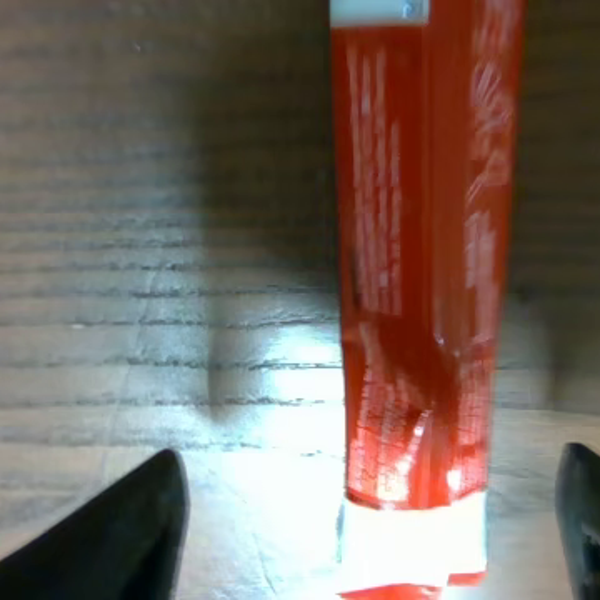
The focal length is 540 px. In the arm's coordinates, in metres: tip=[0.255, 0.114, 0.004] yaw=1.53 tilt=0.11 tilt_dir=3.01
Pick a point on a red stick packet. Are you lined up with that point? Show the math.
Red stick packet: at (425, 59)
Going straight down, the gripper lands at: (362, 496)
Offset right in the picture ≈ 0.008 m
Offset up in the picture ≈ 0.070 m
Picture right, in the arm's axes = (cos(yaw), sin(yaw)) = (cos(1.53), sin(1.53)) = (0.041, 0.999)
Picture up, in the arm's axes = (-sin(yaw), cos(yaw)) = (-0.999, 0.041)
Move = offset right × picture right + offset up × picture up = 0.008 × (0.041, 0.999) + 0.070 × (-0.999, 0.041) = (-0.070, 0.011) m
Goal = tip + move = (0.255, 0.114) + (-0.070, 0.011) = (0.185, 0.125) m
Distance to move = √((-0.070)² + 0.011²) = 0.071 m
Lined up (within 0.02 m)? 0.071 ≥ 0.02, so no
